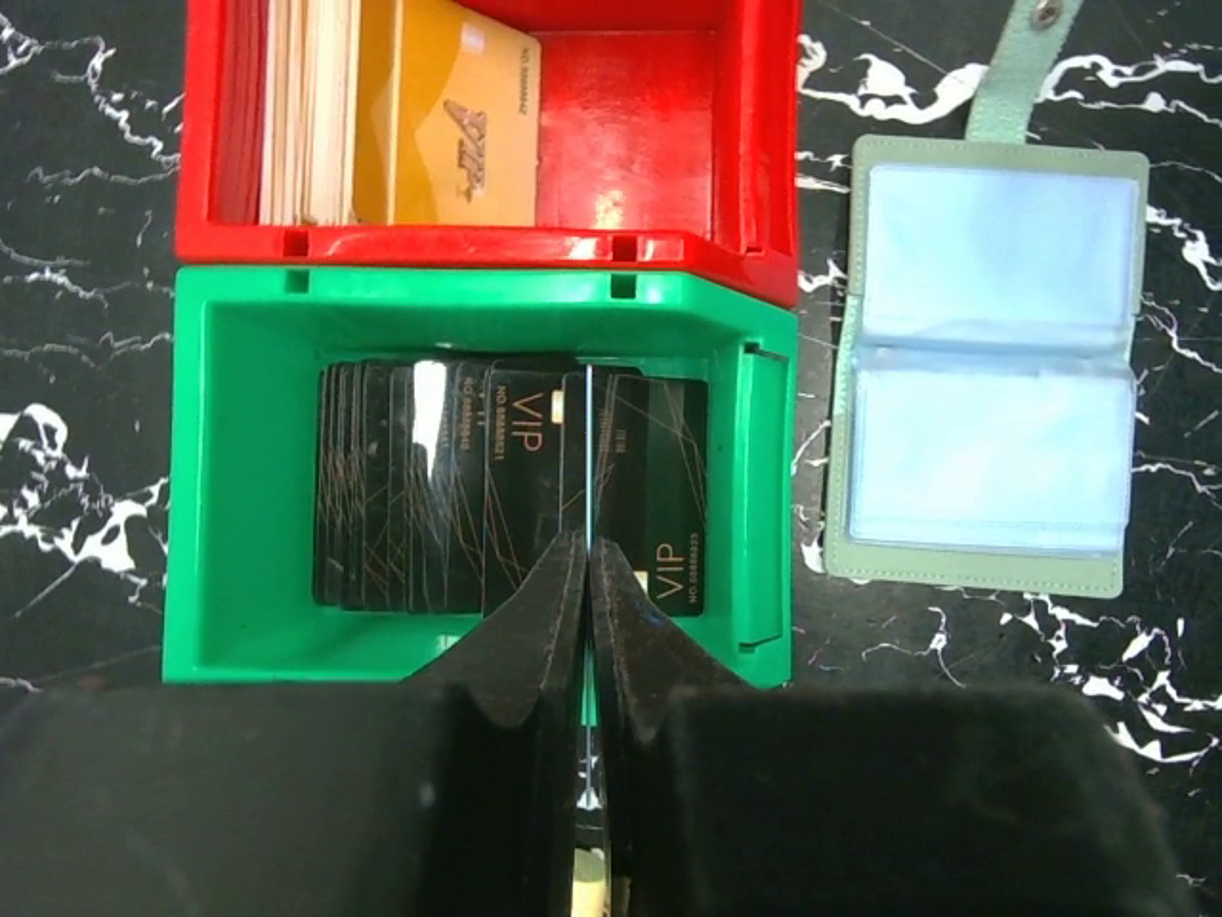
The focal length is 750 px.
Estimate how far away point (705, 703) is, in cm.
3.9
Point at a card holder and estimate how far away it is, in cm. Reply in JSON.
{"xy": [986, 400], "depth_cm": 26.3}
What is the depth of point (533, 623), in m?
0.097
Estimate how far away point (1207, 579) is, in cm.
26.7
